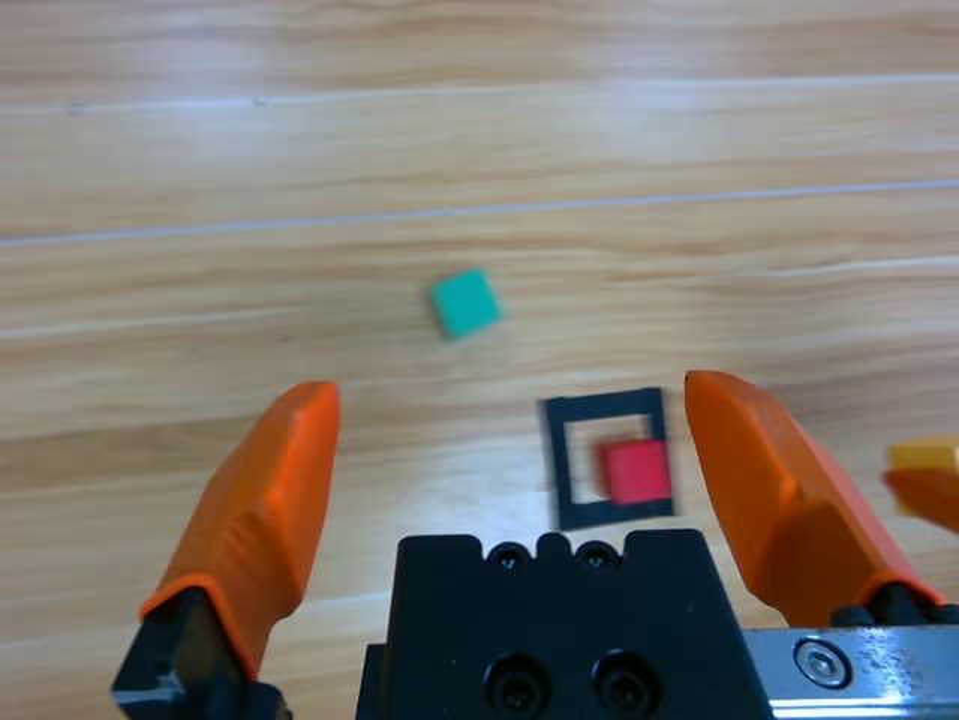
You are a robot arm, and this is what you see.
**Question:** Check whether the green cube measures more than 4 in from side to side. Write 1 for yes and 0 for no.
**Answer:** 0

